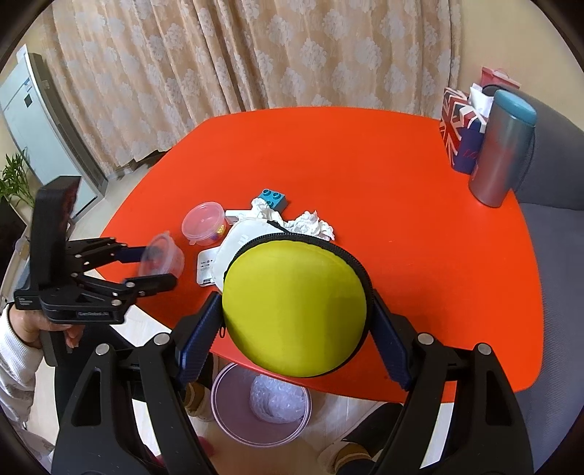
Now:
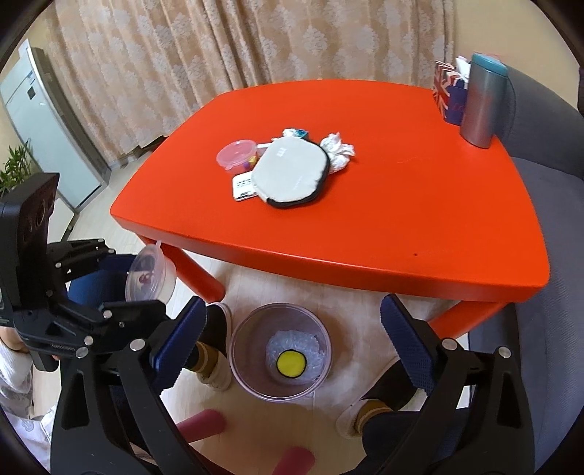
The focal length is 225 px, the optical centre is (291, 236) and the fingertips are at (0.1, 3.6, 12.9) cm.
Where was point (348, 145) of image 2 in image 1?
[327, 225]
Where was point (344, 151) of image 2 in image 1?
[322, 232]
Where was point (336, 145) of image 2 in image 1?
[313, 226]
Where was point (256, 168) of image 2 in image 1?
[220, 249]
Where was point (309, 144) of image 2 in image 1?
[275, 232]
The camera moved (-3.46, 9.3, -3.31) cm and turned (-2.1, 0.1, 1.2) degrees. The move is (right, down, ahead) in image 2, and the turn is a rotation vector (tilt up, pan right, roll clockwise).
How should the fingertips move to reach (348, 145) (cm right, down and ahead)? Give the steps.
Match in image 1: (327, 225)
Lens distortion: too large to triangulate
Estimated depth ≈ 25.6 cm
Right of the camera ≈ 6.9 cm
Down from the camera ≈ -11.2 cm
From the fingertips = (right, down, depth) - fingertips = (6.9, -11.2, 25.6) - (0.1, 3.6, 12.9) = (6.8, -14.8, 12.7) cm
Between the fingers? no
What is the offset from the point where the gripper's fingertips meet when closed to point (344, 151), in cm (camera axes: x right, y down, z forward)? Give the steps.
Match in image 1: (322, 232)
Lens distortion: too large to triangulate
Estimated depth ≈ 25.7 cm
Right of the camera ≈ 6.4 cm
Down from the camera ≈ -10.4 cm
From the fingertips = (right, down, depth) - fingertips = (6.4, -10.4, 25.7) - (0.1, 3.6, 12.9) = (6.3, -14.0, 12.8) cm
Between the fingers? no
